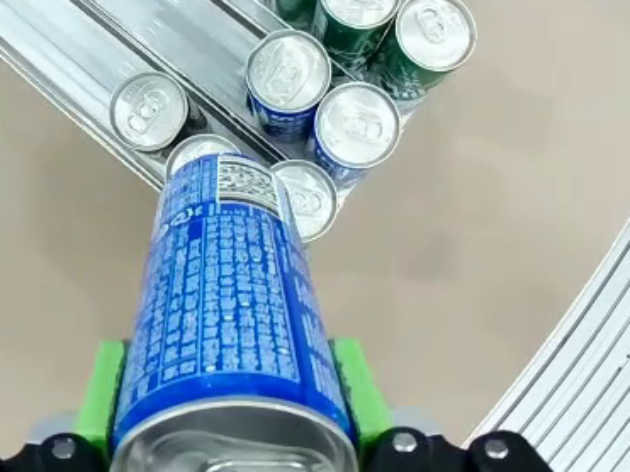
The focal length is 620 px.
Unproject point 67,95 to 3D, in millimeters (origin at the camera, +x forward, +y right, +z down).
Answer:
(478, -209, -118)

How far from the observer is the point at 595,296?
658mm

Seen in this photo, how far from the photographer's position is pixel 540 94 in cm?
51.0

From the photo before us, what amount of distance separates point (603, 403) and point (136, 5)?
66.3 cm

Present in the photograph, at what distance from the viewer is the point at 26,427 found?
19.11 inches

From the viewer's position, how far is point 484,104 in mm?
507

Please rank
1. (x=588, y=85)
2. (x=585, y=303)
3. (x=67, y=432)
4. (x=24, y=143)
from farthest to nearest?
(x=585, y=303) → (x=588, y=85) → (x=24, y=143) → (x=67, y=432)

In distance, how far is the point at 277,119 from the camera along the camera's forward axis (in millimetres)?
380

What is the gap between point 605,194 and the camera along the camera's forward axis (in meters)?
0.52

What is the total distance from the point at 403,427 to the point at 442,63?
290 mm

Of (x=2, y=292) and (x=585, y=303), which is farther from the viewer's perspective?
(x=585, y=303)

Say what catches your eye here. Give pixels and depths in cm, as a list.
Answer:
- rack [148,5]: 48.1 cm

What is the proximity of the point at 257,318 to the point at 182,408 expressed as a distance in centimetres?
2.8

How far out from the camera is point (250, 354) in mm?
112

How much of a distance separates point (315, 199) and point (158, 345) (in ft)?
0.85

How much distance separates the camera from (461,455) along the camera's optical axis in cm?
11.1

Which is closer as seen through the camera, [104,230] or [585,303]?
[104,230]

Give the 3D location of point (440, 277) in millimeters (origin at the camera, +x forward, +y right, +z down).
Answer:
(507, 106, 36)
